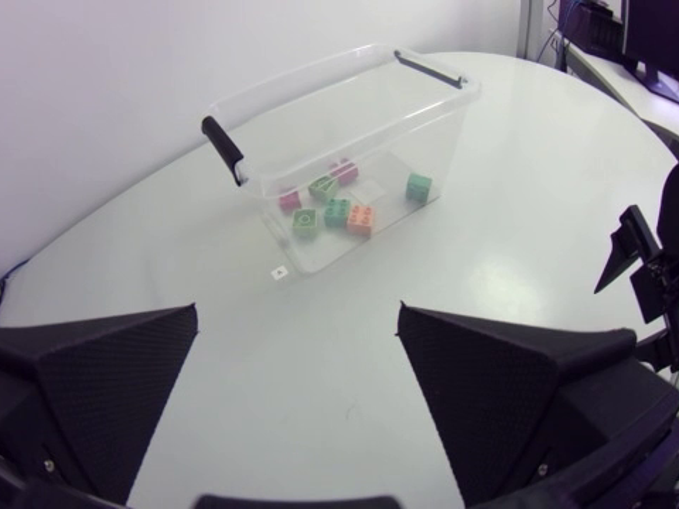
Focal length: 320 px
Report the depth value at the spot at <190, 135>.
Close to 56.9 cm.

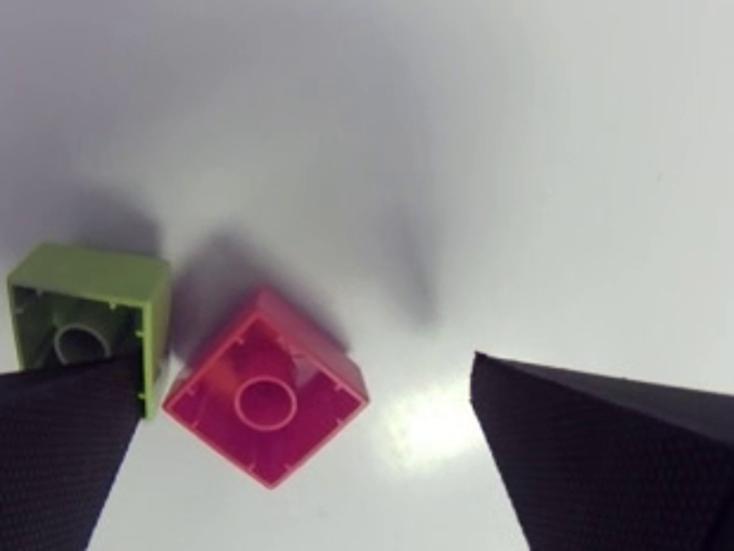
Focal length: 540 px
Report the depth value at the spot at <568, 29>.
Close to 12.1 cm.

